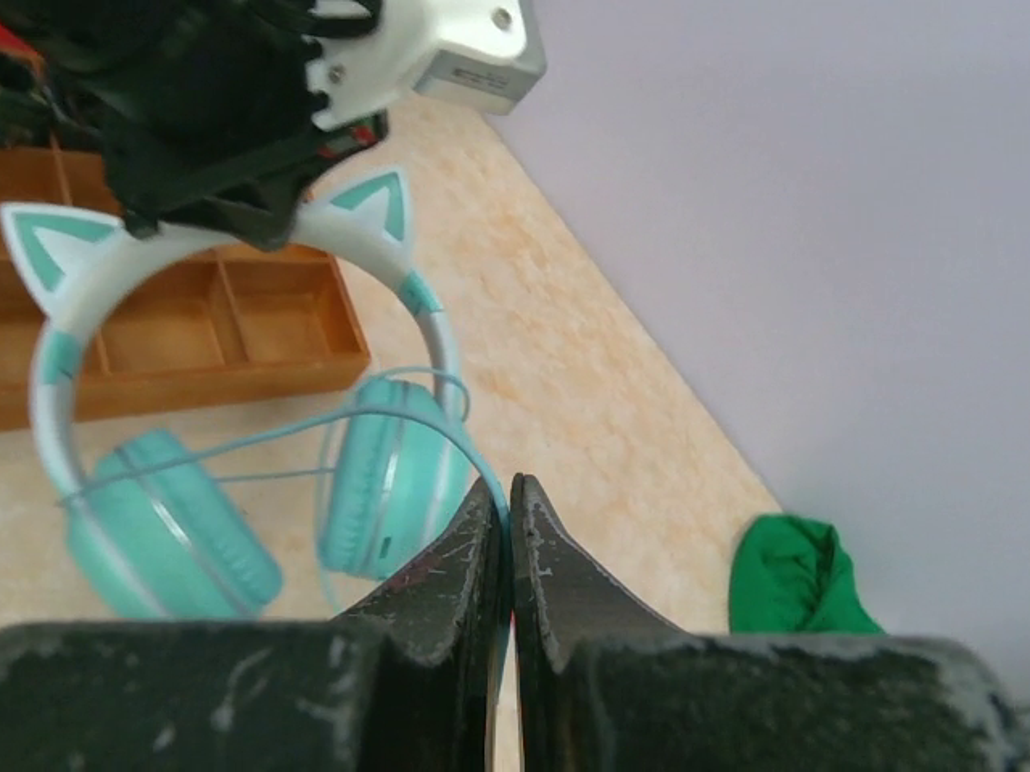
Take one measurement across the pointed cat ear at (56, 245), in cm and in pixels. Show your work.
Real size ≈ 4.0 cm
Endpoints: (8, 203), (83, 268)
Size in the image = √((83 − 8)² + (268 − 203)²) = 99 px
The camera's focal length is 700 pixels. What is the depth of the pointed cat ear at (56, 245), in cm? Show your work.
Depth = focal length × real size ÷ size in the image = 700 × 4.0 ÷ 99 = 28.3 cm
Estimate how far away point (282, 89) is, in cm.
21.7
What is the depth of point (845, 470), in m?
0.74
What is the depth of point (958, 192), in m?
0.59
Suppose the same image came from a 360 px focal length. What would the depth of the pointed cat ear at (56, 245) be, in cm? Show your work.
Depth = focal length × real size ÷ size in the image = 360 × 4.0 ÷ 99 = 14.5 cm
